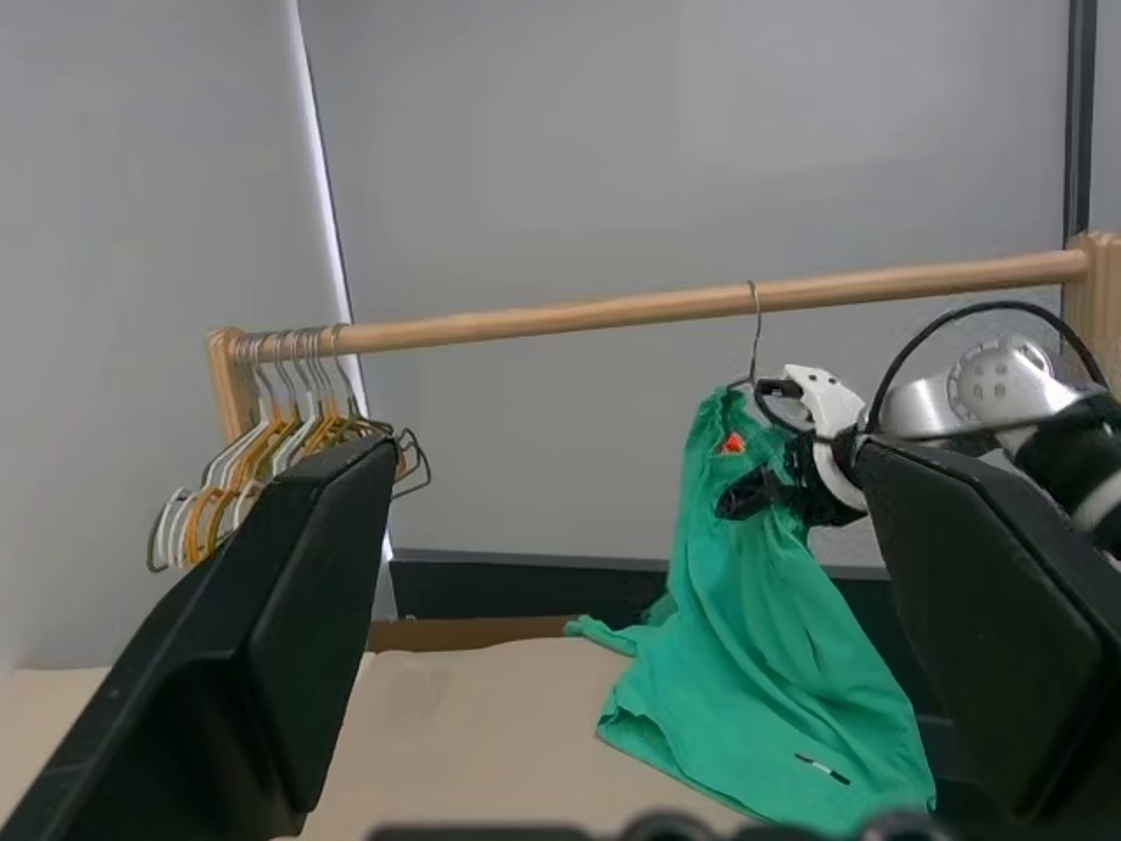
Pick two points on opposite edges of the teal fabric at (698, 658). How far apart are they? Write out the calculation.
Actual size ≈ 19.5 cm
Edge pixels: (606, 703), (838, 592)
Size in the image = √((838 − 606)² + (703 − 592)²) = 257 px
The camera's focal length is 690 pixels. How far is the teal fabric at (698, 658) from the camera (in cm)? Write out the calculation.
Distance from the camera = focal length × actual size ÷ size in the image = 690 × 19.5 ÷ 257 = 52.4 cm
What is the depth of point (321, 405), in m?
0.66
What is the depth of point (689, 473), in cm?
60.1
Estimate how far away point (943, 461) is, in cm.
8.5
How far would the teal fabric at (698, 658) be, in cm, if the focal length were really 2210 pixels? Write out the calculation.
Distance from the camera = focal length × actual size ÷ size in the image = 2210 × 19.5 ÷ 257 = 167.7 cm
